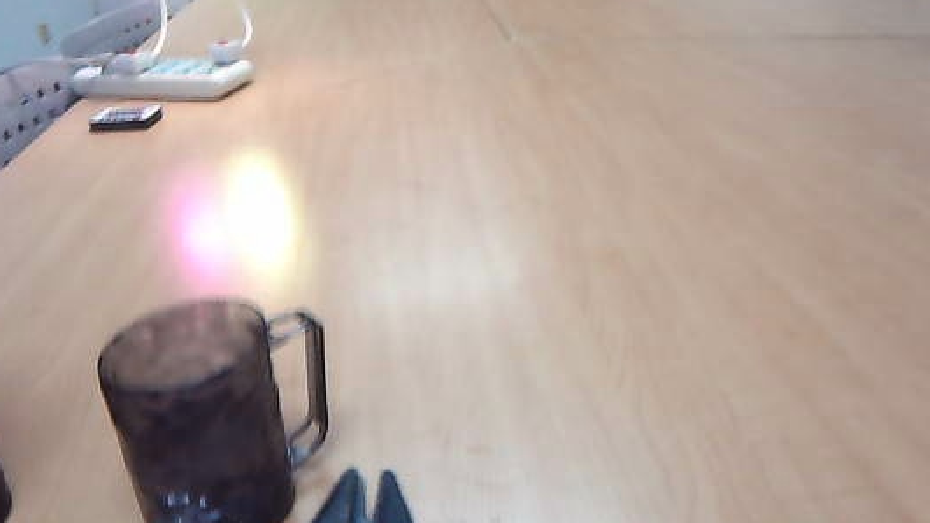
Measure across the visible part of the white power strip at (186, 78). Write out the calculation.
Actual span ≈ 28.4 cm
Edge pixels: (72, 78), (251, 78)
Span in pixels = 251 - 72 = 179 px
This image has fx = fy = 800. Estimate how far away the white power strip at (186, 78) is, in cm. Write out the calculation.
Distance = focal length * actual span / span in pixels = 800 * 28.4 / 179 = 126.9 cm
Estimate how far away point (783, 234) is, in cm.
60.9
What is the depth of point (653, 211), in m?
0.674
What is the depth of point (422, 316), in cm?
55.7
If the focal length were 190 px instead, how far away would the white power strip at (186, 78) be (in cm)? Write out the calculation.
Distance = focal length * actual span / span in pixels = 190 * 28.4 / 179 = 30.1 cm
